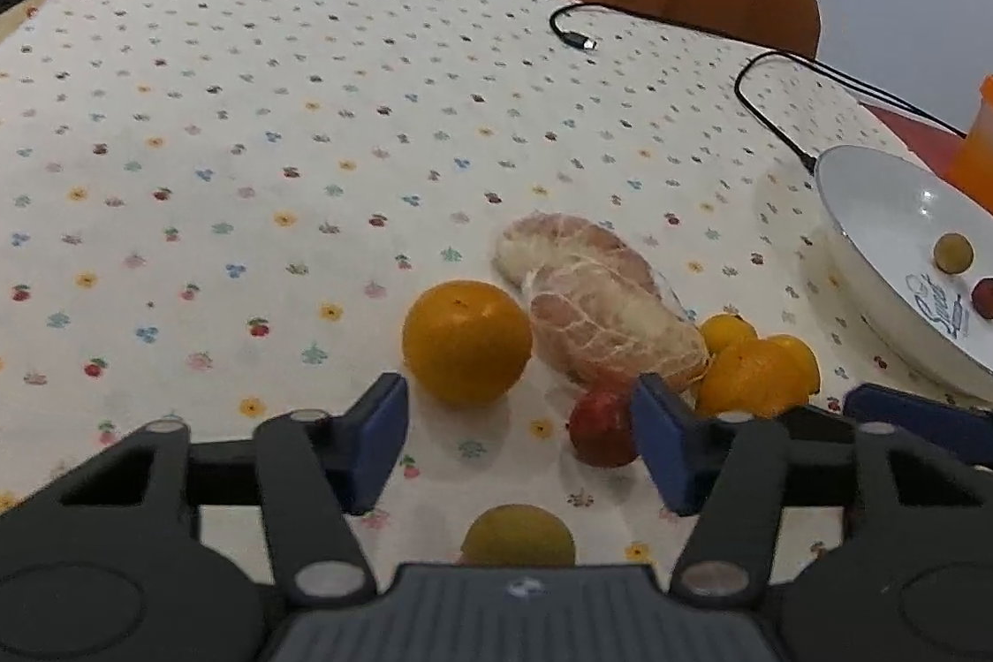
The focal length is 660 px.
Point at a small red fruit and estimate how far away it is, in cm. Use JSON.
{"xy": [602, 427], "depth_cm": 18.8}
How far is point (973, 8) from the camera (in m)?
0.908
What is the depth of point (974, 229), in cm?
36.9
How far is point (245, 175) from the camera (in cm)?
25.7
